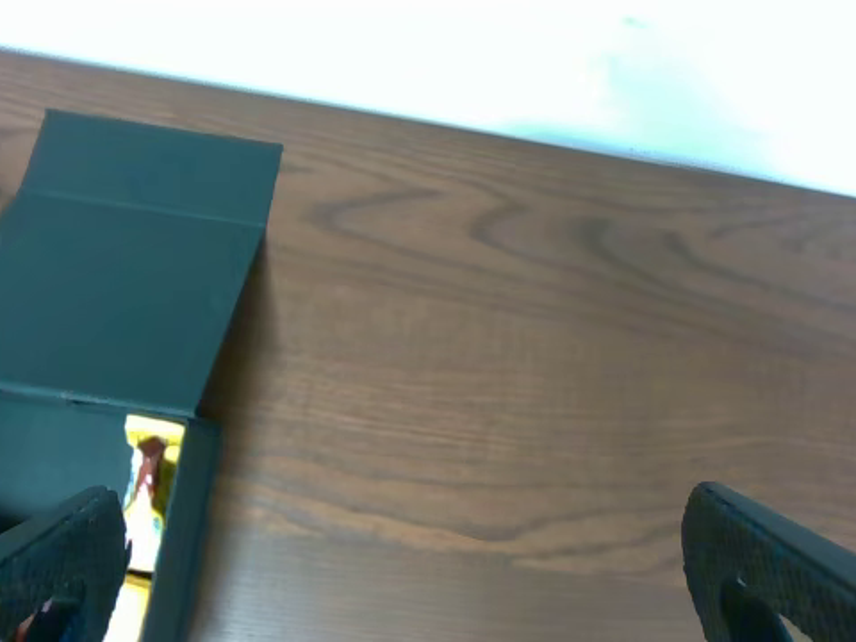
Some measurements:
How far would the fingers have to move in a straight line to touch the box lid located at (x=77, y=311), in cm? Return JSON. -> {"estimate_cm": 36.6}
